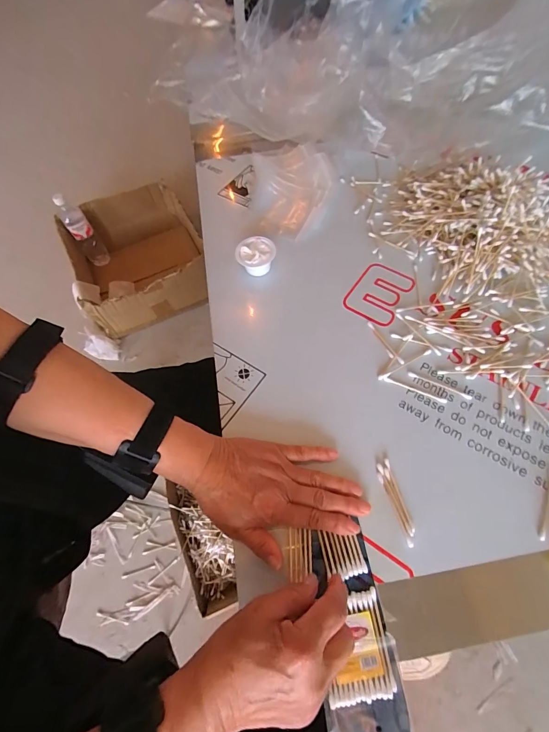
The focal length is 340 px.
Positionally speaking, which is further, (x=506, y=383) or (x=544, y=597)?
(x=506, y=383)

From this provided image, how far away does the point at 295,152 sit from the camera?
553 millimetres

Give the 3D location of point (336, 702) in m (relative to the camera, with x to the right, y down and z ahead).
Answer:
(0.049, 0.266, 0.258)

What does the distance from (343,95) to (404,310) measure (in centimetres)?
35.6

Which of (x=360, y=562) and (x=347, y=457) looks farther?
(x=347, y=457)

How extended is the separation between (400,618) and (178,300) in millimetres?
901

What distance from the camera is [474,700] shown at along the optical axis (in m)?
0.573

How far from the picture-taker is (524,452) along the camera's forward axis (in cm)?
34.1

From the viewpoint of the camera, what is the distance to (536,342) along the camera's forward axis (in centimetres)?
39.0

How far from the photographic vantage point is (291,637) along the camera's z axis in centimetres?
22.6

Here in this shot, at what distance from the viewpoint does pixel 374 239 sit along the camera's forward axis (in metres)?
0.486

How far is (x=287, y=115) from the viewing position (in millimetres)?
608

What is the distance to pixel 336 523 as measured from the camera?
0.312m

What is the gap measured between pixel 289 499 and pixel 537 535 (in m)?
0.236

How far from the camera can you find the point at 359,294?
450mm

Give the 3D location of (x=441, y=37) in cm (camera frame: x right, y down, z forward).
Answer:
(27.7, -54.3, 57.0)

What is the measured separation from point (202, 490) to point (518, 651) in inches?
28.27

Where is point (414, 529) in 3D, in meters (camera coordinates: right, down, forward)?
(0.133, 0.156, 0.314)

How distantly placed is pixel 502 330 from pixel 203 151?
22.78 inches

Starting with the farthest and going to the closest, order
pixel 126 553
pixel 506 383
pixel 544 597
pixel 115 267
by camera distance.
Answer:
pixel 115 267, pixel 126 553, pixel 506 383, pixel 544 597

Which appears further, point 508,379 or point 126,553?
point 126,553

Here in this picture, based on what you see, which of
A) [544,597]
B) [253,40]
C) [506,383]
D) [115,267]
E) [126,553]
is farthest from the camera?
[115,267]

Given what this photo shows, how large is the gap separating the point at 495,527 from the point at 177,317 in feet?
2.952
